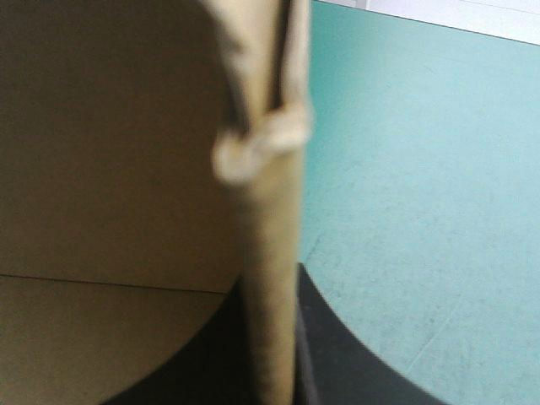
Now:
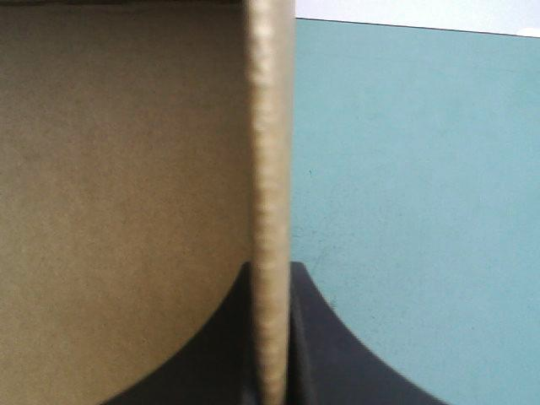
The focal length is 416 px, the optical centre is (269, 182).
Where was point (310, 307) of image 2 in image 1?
on the gripper
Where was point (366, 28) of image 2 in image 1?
out of view
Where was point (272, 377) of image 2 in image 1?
moved
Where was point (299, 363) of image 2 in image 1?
on the gripper
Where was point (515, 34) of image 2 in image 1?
out of view
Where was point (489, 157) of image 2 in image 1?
out of view
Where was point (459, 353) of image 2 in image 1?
out of view
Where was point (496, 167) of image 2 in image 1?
out of view
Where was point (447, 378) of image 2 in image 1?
out of view
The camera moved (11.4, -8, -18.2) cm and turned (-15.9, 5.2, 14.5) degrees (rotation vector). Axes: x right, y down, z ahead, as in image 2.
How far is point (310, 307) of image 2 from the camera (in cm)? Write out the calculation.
In image 1: it moves with the camera, so can't triangulate
Estimated depth ≈ 9.2 cm
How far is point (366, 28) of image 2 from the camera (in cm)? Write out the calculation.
In image 1: out of view, so can't triangulate
Estimated depth ≈ 53.2 cm
